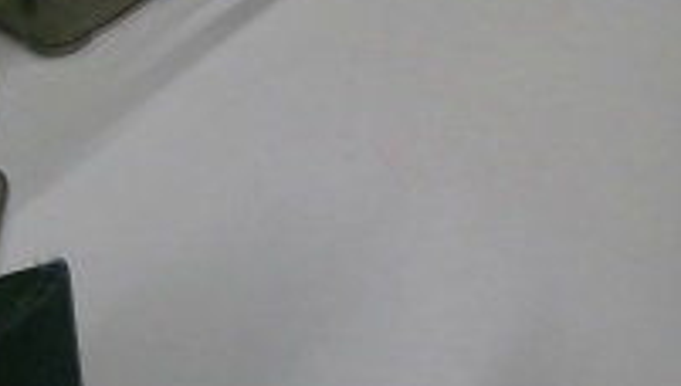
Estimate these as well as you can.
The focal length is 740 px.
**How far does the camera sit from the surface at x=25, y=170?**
Approximately 19.4 cm

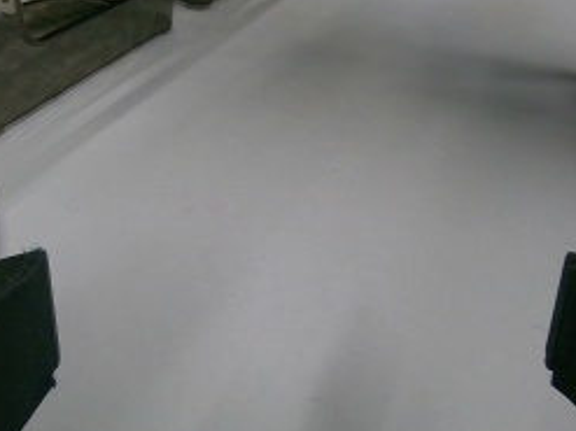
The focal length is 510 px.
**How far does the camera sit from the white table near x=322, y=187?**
Approximately 23.0 cm

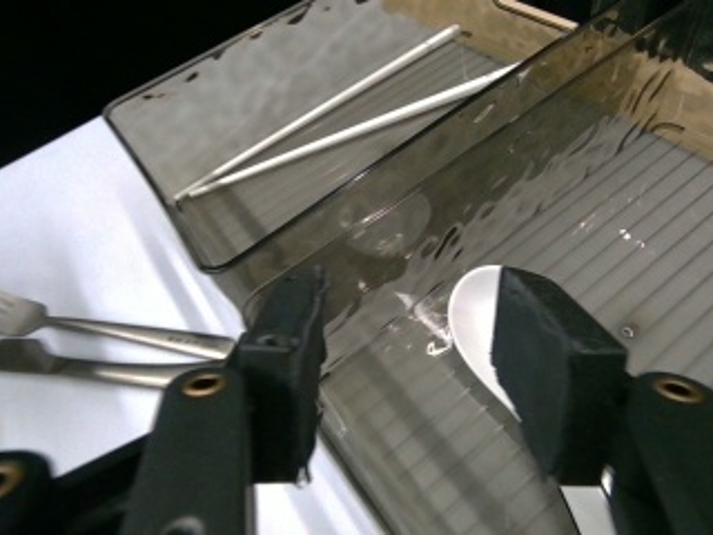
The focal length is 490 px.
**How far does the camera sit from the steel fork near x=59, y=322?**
Approximately 28.3 cm

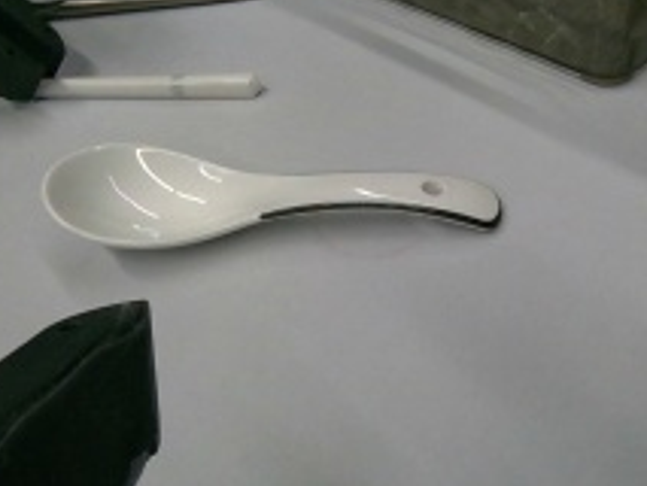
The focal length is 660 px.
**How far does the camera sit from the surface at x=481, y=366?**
Approximately 15.5 cm

